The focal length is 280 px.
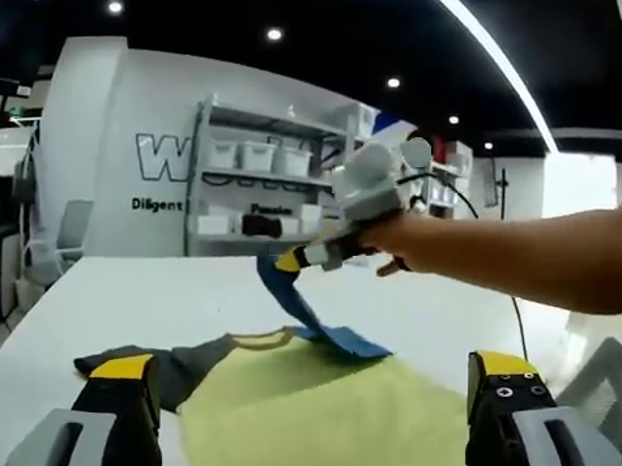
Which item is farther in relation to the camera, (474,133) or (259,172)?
(474,133)

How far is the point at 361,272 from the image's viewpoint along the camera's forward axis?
3.699 feet

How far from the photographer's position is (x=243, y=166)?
2288mm

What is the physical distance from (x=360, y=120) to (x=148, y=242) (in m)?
2.636

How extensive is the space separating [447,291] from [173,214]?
97.72 inches

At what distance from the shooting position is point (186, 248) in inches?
102.11

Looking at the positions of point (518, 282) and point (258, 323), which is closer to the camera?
point (518, 282)

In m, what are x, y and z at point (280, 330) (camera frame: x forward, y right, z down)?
(0.531, -0.062, 0.196)

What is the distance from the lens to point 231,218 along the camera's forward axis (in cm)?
230.8

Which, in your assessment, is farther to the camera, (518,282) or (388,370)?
(388,370)

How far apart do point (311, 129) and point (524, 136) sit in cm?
448.7

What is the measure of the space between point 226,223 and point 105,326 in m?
1.869

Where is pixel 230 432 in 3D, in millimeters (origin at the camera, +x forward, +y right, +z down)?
(244, -92, 224)

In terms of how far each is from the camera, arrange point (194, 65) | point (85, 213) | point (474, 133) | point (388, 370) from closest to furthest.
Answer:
point (388, 370) < point (85, 213) < point (194, 65) < point (474, 133)

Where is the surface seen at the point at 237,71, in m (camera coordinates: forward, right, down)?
(2.636, -0.828, -1.798)

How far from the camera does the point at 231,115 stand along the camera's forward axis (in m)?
2.327

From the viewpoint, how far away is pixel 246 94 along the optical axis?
2.744 meters

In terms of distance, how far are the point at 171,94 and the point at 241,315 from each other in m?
2.652

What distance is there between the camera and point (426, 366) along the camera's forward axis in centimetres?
41.4

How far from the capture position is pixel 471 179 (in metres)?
5.095

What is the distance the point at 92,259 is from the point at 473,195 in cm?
600.0

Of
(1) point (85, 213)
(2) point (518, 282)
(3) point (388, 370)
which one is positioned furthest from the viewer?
(1) point (85, 213)

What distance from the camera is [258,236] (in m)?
2.331
